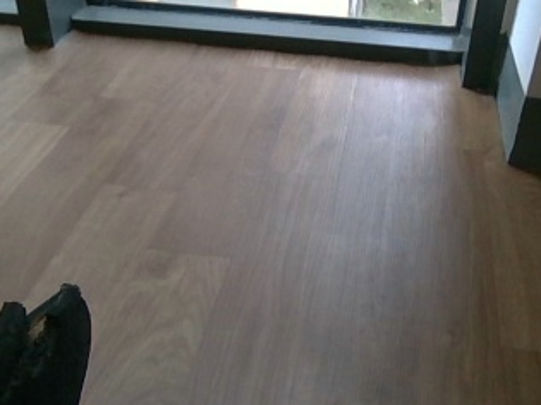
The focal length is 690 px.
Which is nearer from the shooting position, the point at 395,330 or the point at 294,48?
the point at 395,330

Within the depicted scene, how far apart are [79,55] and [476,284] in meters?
0.901

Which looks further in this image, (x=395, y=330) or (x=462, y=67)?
(x=462, y=67)

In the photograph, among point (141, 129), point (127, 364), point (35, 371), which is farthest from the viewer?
point (141, 129)

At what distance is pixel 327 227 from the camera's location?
0.883m

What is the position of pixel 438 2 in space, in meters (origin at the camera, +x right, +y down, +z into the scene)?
(0.342, -0.406, 1.357)

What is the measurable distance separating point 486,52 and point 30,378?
1.199 m

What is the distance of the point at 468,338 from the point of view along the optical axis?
0.729 meters

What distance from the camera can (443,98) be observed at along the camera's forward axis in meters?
1.185

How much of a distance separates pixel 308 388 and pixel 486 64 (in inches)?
29.23

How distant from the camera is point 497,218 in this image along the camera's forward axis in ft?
2.941

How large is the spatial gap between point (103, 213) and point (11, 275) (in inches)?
5.68

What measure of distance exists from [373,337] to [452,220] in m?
0.237

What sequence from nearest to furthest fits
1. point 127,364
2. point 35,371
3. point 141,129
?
point 35,371 → point 127,364 → point 141,129

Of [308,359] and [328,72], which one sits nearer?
[308,359]

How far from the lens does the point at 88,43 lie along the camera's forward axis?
1381 mm

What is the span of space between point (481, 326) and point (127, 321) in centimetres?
38.4

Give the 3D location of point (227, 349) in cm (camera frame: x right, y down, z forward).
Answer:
(-4.4, 15.3, 72.8)

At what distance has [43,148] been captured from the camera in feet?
3.466

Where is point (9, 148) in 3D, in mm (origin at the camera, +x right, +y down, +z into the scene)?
(-397, -83, 1058)

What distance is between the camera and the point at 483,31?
1156 mm

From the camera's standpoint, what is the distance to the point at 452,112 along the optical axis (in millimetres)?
1144

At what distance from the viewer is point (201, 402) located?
67.8 centimetres
